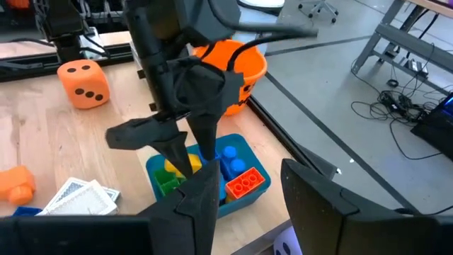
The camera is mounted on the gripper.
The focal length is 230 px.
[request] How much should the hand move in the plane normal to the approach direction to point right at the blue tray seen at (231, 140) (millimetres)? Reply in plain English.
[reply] It's 3 mm to the left and 122 mm down.
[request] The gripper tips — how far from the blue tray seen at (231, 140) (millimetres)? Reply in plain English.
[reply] approx 337 mm
